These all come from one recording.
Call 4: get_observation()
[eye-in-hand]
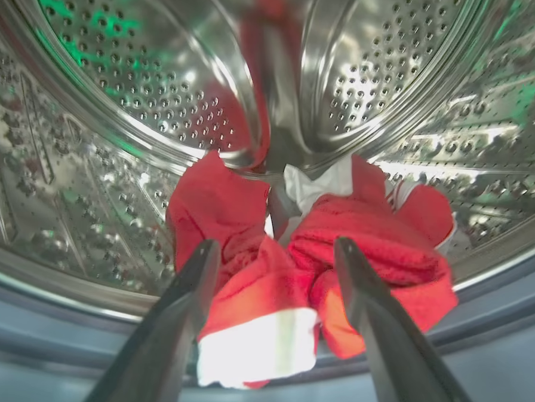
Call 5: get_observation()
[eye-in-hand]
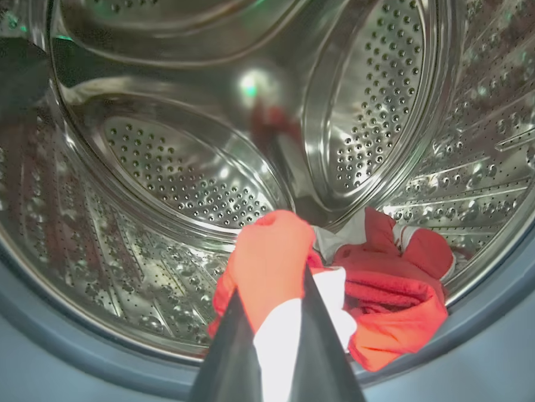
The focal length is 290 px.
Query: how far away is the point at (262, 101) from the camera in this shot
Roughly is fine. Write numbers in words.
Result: three hundred ninety-five millimetres
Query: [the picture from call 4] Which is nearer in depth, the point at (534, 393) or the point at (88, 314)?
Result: the point at (534, 393)
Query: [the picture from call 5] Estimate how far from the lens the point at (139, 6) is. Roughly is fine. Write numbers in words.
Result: three hundred twenty-two millimetres
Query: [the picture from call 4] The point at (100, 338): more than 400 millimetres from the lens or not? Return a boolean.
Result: false
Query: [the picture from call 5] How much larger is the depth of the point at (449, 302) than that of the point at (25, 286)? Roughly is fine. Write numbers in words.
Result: twenty-eight millimetres
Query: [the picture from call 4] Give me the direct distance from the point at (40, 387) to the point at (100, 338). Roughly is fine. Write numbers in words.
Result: thirty-five millimetres
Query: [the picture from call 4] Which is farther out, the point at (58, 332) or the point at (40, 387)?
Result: the point at (58, 332)
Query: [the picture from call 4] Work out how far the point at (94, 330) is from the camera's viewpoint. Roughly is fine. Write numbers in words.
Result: one hundred fifty-eight millimetres
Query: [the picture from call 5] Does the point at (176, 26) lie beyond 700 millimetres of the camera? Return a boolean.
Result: false
